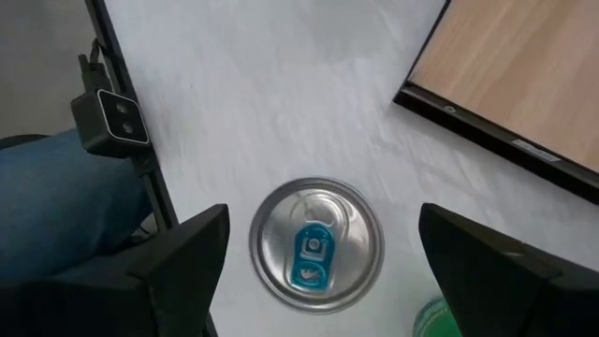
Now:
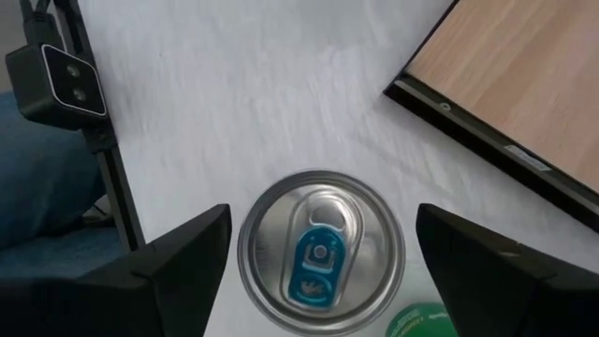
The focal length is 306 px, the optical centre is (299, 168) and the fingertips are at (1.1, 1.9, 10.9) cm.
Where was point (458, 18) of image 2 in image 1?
[454, 25]
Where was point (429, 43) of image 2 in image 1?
[426, 53]
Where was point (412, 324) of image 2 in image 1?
[436, 315]
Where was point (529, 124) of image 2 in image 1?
[533, 119]
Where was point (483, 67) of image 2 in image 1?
[482, 70]
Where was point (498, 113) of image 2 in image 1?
[501, 112]
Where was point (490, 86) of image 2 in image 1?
[491, 87]
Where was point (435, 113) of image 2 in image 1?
[443, 116]
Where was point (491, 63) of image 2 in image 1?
[490, 65]
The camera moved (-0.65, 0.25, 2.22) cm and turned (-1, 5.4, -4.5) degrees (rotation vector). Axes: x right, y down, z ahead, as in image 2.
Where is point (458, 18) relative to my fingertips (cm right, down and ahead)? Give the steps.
In image 1: (454, 25)
Lens distortion: small
With the camera's turn undone = (454, 25) rotated by (1, -5.4, 4.5) degrees = (431, 36)
Disparity in x = 431 - 458 = -27 px
Pixels from centre = 431 - 299 = 132 px
Depth = (focal length * move right - pixels from centre * move ahead) / disparity = (306 * (-0.65) - 132 * 2.22) / (-27) = (-198.9 - 293.04) / (-27) = -491.94 / (-27) = 18.2 cm
Right of the camera: about 9.6 cm
Down from the camera: about -9.1 cm
From the fingertips = (right, down, depth) - fingertips = (9.6, -9.1, 18.2) - (1.1, 1.9, 10.9) = (8.5, -11.0, 7.3) cm
Between the fingers? no
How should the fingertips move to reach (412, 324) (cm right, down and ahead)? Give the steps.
In image 1: (436, 315)
Lens distortion: small
With the camera's turn undone = (436, 315) rotated by (1, -5.4, 4.5) degrees = (391, 312)
Disparity in x = 391 - 412 = -21 px
Pixels from centre = 391 - 299 = 92 px
Depth = (focal length * move right - pixels from centre * move ahead) / disparity = (306 * (-0.65) - 92 * 2.22) / (-21) = (-198.9 - 204.24) / (-21) = -403.14 / (-21) = 19.2 cm
Right of the camera: about 7.2 cm
Down from the camera: about 9.9 cm
From the fingertips = (right, down, depth) - fingertips = (7.2, 9.9, 19.2) - (1.1, 1.9, 10.9) = (6.1, 8.0, 8.3) cm
Between the fingers? no
